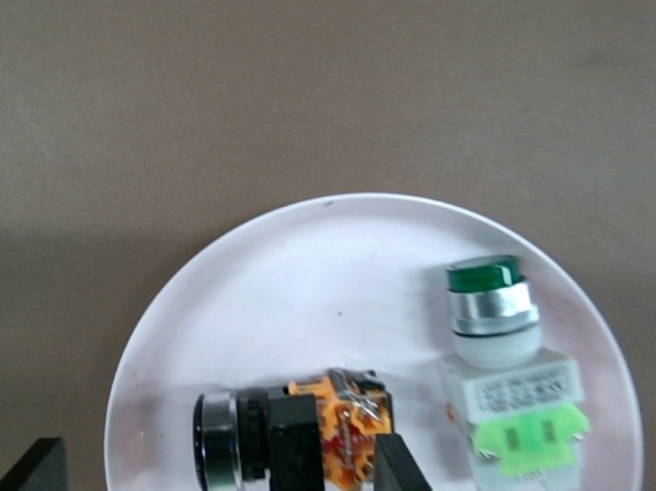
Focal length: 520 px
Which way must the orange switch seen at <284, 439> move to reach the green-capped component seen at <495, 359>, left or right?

Right.

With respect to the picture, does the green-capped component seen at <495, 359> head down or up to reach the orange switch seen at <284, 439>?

Down.

